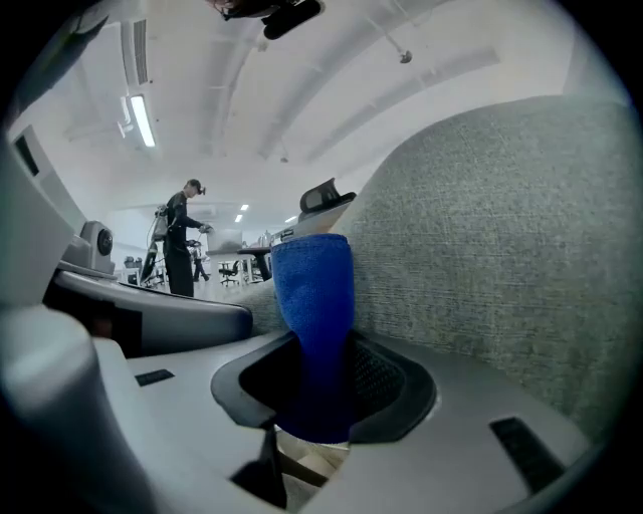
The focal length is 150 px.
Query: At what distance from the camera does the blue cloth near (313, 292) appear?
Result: About 89 millimetres from the camera.
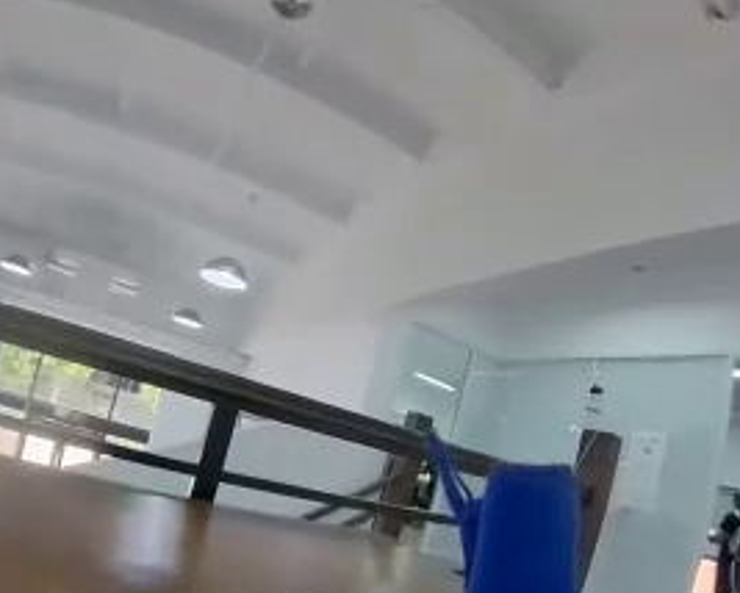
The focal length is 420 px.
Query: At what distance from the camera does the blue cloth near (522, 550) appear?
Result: About 120 millimetres from the camera.
